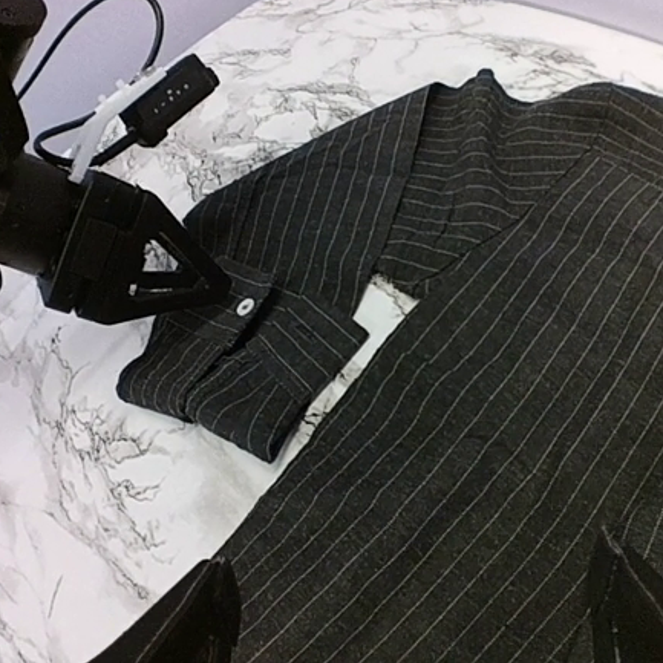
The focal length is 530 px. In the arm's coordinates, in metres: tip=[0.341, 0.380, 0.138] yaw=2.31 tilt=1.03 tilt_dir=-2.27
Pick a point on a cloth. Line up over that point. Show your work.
Cloth: at (645, 348)
Going straight down, the gripper lands at: (463, 604)
Offset right in the picture ≈ 0.094 m
Offset up in the picture ≈ 0.104 m
Picture right, in the arm's axes = (cos(yaw), sin(yaw)) = (cos(2.31), sin(2.31)) = (-0.674, 0.739)
Picture up, in the arm's axes = (-sin(yaw), cos(yaw)) = (-0.739, -0.674)
Move = offset right × picture right + offset up × picture up = 0.094 × (-0.674, 0.739) + 0.104 × (-0.739, -0.674) = (-0.140, -0.001) m
Target = tip + move = (0.341, 0.380) + (-0.140, -0.001) = (0.201, 0.379) m
Distance to move = √((-0.140)² + (-0.001)²) = 0.140 m
Lined up before moving (within 0.02 m)? 0.140 ≥ 0.02, so no
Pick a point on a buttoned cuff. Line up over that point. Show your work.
Buttoned cuff: at (236, 368)
Going straight down, the gripper lands at: (463, 604)
Offset right in the picture ≈ -0.109 m
Offset up in the picture ≈ 0.117 m
Picture right, in the arm's axes = (cos(yaw), sin(yaw)) = (cos(2.31), sin(2.31)) = (-0.674, 0.739)
Picture up, in the arm's axes = (-sin(yaw), cos(yaw)) = (-0.739, -0.674)
Move = offset right × picture right + offset up × picture up = -0.109 × (-0.674, 0.739) + 0.117 × (-0.739, -0.674) = (-0.013, -0.159) m
Target = tip + move = (0.341, 0.380) + (-0.013, -0.159) = (0.328, 0.221) m
Distance to move = √((-0.013)² + (-0.159)²) = 0.160 m
Lined up before moving (within 0.02 m)? 0.160 ≥ 0.02, so no
